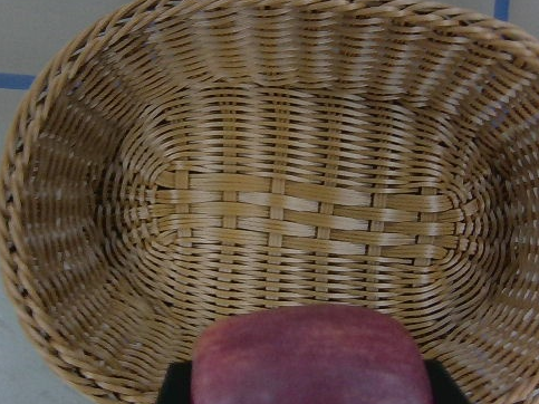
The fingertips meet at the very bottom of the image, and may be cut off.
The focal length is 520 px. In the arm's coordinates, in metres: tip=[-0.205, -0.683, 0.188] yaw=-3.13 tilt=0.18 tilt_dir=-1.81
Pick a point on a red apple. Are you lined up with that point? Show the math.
Red apple: at (310, 401)
Going straight down, the gripper lands at: (303, 386)
Offset right in the picture ≈ -0.001 m
Offset up in the picture ≈ 0.004 m
Picture right, in the arm's axes = (cos(yaw), sin(yaw)) = (cos(-3.13), sin(-3.13)) = (-1.000, -0.012)
Picture up, in the arm's axes = (-sin(yaw), cos(yaw)) = (0.012, -1.000)
Move = offset right × picture right + offset up × picture up = -0.001 × (-1.000, -0.012) + 0.004 × (0.012, -1.000) = (0.001, -0.004) m
Goal = tip + move = (-0.205, -0.683) + (0.001, -0.004) = (-0.204, -0.687) m
Length of the move = √(0.001² + (-0.004)²) = 0.004 m
Lined up (within 0.02 m)? 0.004 < 0.02, so yes
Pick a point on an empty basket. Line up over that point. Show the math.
Empty basket: at (308, 201)
Going straight down, the gripper lands at: (303, 386)
Offset right in the picture ≈ 0.024 m
Offset up in the picture ≈ 0.068 m
Picture right, in the arm's axes = (cos(yaw), sin(yaw)) = (cos(-3.13), sin(-3.13)) = (-1.000, -0.012)
Picture up, in the arm's axes = (-sin(yaw), cos(yaw)) = (0.012, -1.000)
Move = offset right × picture right + offset up × picture up = 0.024 × (-1.000, -0.012) + 0.068 × (0.012, -1.000) = (-0.023, -0.068) m
Goal = tip + move = (-0.205, -0.683) + (-0.023, -0.068) = (-0.228, -0.751) m
Length of the move = √((-0.023)² + (-0.068)²) = 0.072 m
Lined up already (within 0.02 m)? 0.072 ≥ 0.02, so no
